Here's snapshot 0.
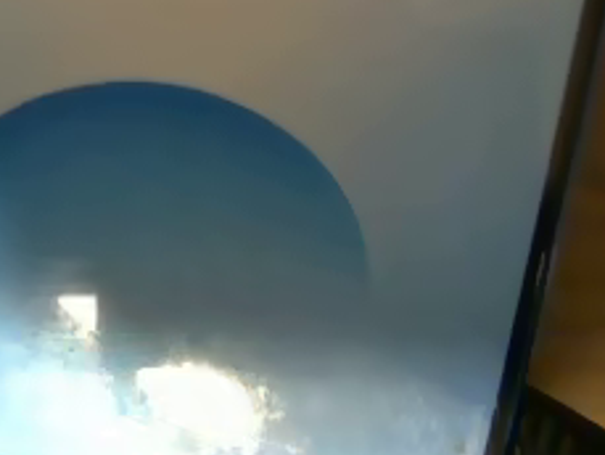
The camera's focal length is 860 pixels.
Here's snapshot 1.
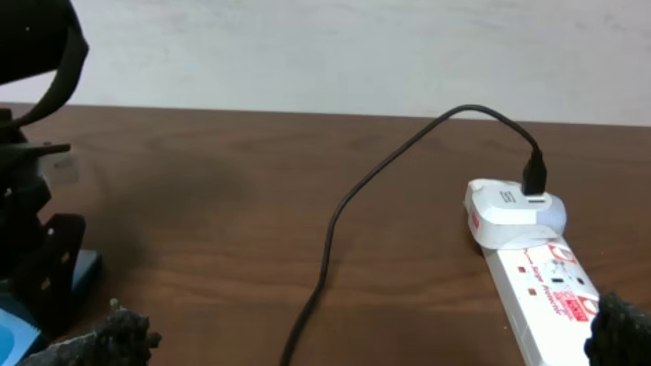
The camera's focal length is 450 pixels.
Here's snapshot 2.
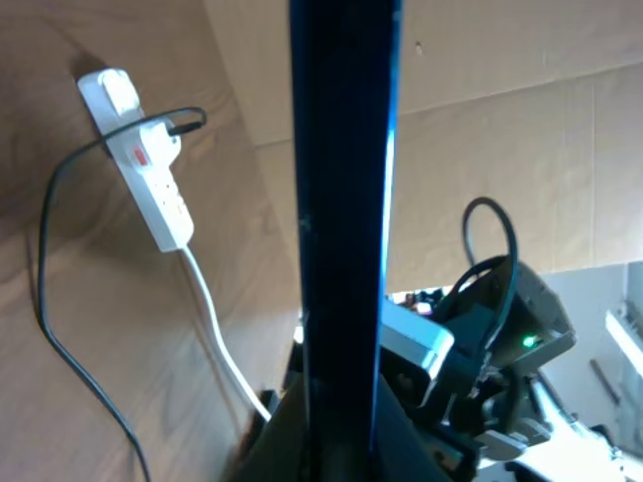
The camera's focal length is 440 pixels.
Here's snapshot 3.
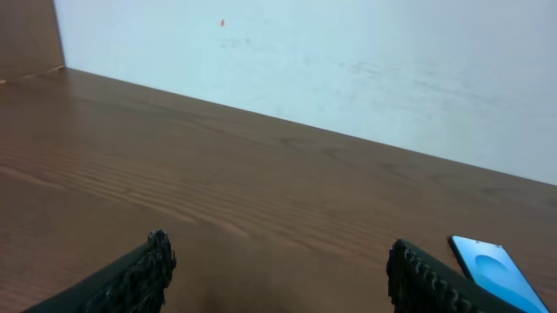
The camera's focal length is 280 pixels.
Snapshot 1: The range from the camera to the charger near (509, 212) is 0.321 m.
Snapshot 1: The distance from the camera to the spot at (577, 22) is 0.532 m.
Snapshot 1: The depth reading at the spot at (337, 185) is 0.462 m.
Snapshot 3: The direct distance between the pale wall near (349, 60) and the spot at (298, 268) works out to 0.409 m.
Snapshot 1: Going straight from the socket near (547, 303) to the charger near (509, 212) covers 0.070 m.
